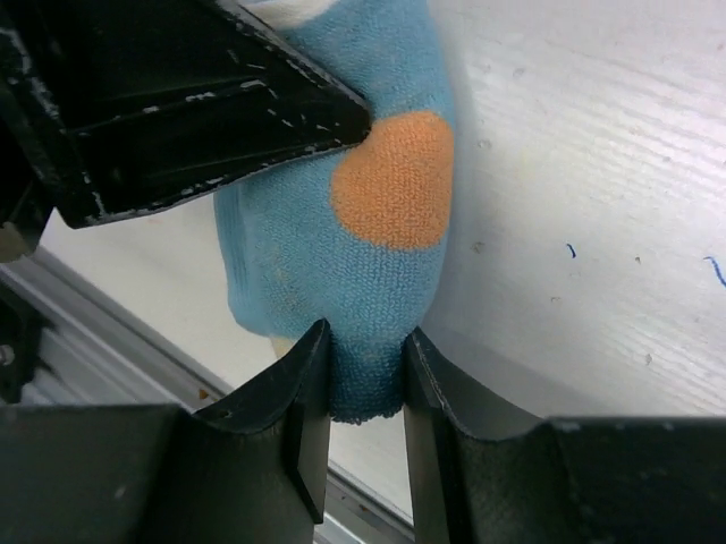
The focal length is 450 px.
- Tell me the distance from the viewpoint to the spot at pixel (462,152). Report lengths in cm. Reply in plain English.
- Roughly 15.9 cm from the viewpoint.
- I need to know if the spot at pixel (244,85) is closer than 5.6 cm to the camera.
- No.
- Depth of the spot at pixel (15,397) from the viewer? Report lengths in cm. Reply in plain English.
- 29.2 cm.
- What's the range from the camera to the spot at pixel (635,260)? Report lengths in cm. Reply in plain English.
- Maybe 14.0 cm.
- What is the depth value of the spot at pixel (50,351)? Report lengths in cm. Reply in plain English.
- Around 28.3 cm.
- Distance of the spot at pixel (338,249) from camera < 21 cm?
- Yes.
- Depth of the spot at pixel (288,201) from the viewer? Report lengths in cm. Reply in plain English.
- I'd say 13.3 cm.
